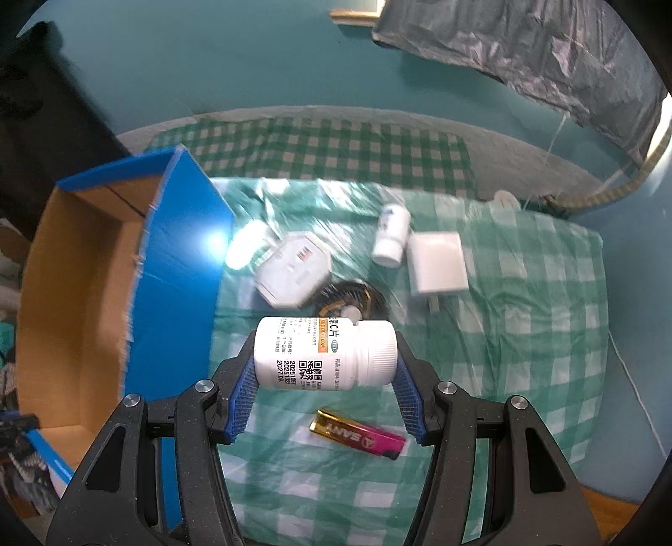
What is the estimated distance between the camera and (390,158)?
661mm

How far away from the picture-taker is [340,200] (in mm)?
246

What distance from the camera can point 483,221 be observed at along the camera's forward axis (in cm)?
23.1

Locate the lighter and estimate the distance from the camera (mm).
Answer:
[358,435], 176 mm

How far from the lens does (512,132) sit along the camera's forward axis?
0.570m

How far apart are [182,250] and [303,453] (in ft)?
0.624

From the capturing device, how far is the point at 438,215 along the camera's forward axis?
9.32 inches

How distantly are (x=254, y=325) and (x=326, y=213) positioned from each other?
0.123m

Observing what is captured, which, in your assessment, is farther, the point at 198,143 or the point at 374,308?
the point at 198,143

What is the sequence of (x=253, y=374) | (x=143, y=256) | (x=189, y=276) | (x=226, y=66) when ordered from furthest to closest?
1. (x=226, y=66)
2. (x=189, y=276)
3. (x=143, y=256)
4. (x=253, y=374)

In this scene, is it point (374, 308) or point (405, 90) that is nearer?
point (374, 308)

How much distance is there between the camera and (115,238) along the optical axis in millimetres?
260

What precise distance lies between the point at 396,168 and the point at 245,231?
54.7 cm

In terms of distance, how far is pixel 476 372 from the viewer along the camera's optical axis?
0.191m

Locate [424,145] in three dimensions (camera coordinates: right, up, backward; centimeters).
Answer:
(29.2, 37.1, -65.7)

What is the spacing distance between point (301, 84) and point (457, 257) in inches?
26.82

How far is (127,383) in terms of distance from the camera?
10.2cm

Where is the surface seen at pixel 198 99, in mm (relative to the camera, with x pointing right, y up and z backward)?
(-428, 581, -653)

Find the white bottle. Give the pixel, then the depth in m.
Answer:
[326,354], 0.095 m
